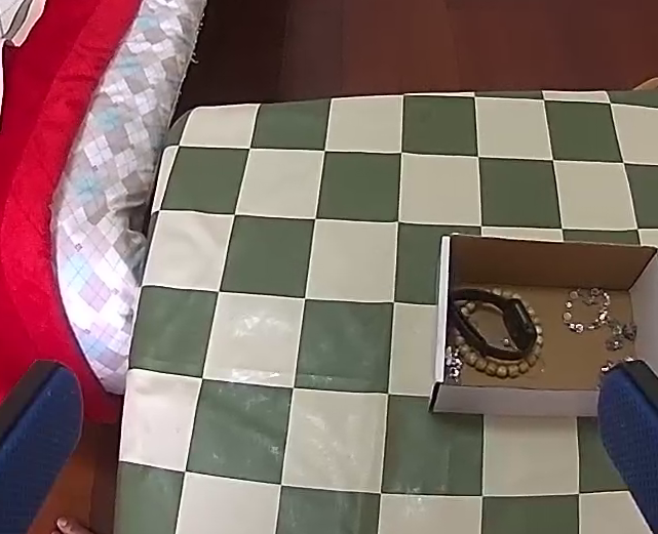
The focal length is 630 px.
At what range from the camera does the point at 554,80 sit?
1204mm

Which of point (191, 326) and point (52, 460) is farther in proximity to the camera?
point (191, 326)

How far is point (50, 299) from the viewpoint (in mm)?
539

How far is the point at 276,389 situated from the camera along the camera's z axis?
0.49m

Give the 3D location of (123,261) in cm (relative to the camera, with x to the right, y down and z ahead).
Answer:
(-19.0, -0.2, 56.4)

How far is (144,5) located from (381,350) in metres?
0.53

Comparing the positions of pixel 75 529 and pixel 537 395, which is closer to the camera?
pixel 537 395

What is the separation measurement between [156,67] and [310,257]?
0.32m

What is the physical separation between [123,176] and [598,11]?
1213 mm

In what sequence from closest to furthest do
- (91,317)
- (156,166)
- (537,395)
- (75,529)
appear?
(537,395), (91,317), (156,166), (75,529)

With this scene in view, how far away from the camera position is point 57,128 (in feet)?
1.89

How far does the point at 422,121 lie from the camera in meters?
0.61

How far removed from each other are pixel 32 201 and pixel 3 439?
1.649ft

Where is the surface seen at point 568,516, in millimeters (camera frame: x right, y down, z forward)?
(175, 191, 421)

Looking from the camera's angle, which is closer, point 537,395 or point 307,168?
point 537,395

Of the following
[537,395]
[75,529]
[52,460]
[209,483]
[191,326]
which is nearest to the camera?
[52,460]

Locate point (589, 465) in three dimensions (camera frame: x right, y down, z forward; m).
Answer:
(0.197, 0.158, 0.438)

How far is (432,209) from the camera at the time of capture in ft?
1.84

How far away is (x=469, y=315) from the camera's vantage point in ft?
1.66

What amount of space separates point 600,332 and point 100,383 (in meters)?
0.49

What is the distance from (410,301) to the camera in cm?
51.8

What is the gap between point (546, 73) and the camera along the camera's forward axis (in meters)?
1.22

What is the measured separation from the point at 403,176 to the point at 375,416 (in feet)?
0.75
